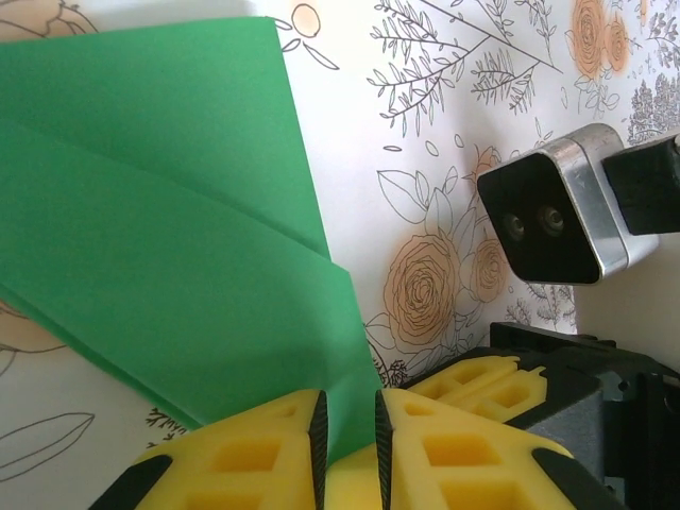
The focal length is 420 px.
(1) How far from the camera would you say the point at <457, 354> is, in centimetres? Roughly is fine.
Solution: 16 centimetres
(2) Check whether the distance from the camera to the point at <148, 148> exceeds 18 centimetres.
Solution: no
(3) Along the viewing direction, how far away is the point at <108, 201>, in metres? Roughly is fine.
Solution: 0.07 metres
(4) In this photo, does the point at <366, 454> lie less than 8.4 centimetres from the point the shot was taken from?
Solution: no
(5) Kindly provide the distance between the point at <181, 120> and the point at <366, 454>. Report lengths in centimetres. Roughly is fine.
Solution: 9 centimetres
